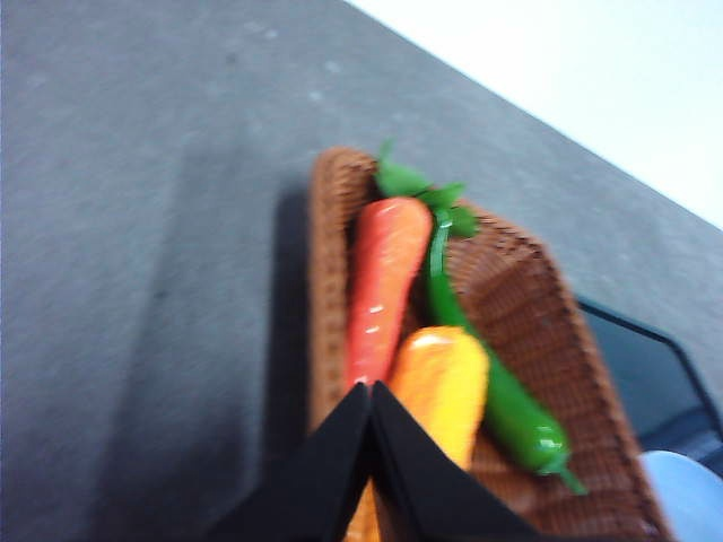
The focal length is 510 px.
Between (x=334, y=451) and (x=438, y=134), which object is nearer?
(x=334, y=451)

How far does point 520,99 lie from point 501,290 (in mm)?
521

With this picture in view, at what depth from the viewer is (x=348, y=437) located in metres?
0.096

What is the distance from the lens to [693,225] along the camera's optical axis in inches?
37.50

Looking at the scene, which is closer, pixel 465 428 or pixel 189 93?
pixel 465 428

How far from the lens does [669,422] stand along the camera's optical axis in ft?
1.466

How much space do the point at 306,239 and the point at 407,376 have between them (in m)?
0.132

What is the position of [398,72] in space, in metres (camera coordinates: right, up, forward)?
(0.027, 0.237, 0.616)

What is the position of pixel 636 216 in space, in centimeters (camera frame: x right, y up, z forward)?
(39.7, 8.3, 78.6)

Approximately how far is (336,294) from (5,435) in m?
0.132

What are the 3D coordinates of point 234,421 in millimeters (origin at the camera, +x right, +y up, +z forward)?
(-65, -69, 235)

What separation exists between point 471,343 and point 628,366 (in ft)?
0.900

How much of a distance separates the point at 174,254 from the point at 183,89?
0.508ft

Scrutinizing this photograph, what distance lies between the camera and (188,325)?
0.252 m

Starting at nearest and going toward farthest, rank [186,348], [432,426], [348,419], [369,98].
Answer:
[348,419], [432,426], [186,348], [369,98]

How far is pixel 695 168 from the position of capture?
36.49 inches

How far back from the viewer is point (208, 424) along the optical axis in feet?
0.746

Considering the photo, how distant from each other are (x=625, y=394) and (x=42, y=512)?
1.370ft

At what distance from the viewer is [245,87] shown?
0.413m

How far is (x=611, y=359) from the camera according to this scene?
0.460m

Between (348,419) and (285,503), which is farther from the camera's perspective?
(348,419)

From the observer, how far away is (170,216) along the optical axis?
28.9 centimetres

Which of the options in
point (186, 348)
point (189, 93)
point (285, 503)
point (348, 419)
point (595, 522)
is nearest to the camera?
point (285, 503)
